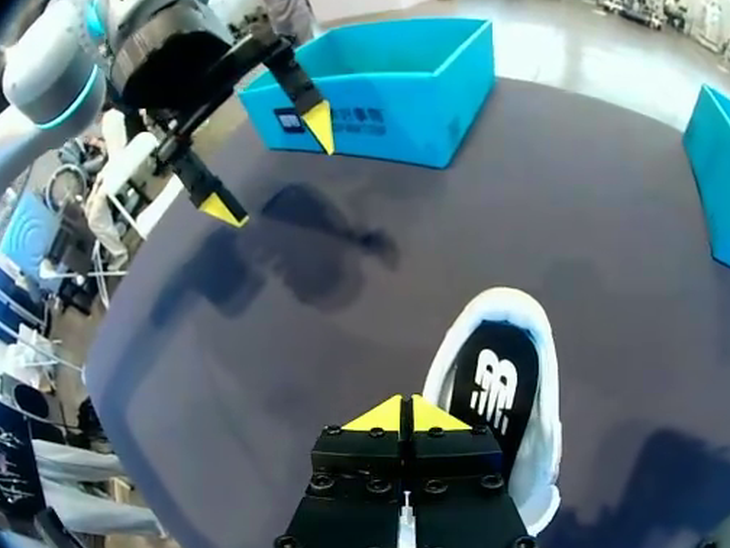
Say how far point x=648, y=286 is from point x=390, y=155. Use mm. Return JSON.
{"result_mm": 381}
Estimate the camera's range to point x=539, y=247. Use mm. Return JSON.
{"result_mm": 293}
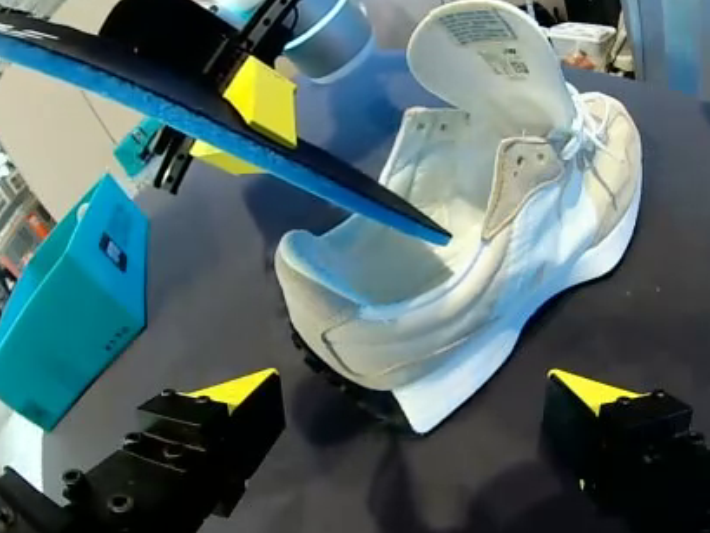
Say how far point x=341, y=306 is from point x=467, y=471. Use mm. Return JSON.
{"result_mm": 116}
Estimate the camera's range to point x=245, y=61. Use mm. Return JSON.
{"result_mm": 128}
